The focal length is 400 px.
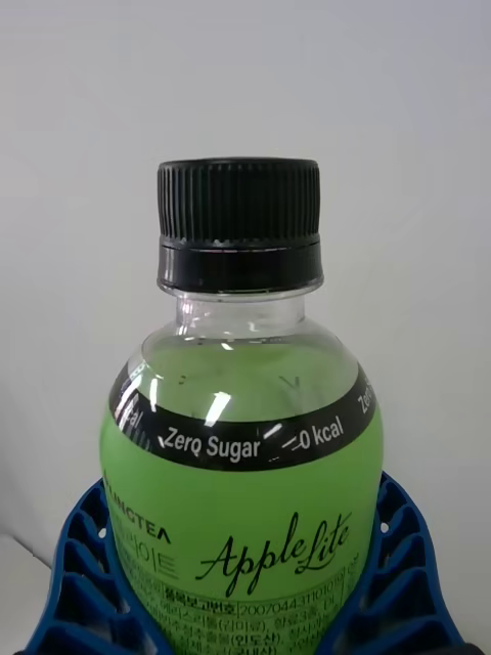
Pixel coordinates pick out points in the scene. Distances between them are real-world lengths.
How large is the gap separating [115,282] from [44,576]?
0.510 m

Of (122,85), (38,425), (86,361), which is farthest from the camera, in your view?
(38,425)

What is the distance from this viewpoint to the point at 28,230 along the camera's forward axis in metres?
0.305

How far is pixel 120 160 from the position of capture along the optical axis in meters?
0.246

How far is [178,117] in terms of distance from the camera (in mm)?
218

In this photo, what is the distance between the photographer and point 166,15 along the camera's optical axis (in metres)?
0.200

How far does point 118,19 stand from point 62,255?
15.7 cm

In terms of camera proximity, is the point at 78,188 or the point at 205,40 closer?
the point at 205,40

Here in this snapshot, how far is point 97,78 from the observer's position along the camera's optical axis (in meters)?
0.229

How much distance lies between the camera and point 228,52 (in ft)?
0.639

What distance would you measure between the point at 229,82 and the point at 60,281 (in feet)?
0.649

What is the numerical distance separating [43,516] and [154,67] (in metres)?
0.542

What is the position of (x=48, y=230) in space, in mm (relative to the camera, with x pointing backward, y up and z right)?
(-297, 73, -145)

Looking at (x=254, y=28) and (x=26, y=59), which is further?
(x=26, y=59)

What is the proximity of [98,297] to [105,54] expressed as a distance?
6.12 inches

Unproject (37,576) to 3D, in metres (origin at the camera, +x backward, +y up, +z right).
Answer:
(-0.565, -0.353, -0.294)

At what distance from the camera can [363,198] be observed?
0.194m

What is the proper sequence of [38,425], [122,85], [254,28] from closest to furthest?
[254,28]
[122,85]
[38,425]

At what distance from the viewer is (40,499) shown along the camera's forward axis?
1.657 ft

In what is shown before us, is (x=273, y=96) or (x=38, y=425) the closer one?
(x=273, y=96)

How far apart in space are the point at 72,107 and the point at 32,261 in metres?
0.128

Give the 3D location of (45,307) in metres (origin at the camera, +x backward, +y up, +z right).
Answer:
(-0.335, 0.017, -0.167)

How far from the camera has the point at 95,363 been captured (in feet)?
1.107
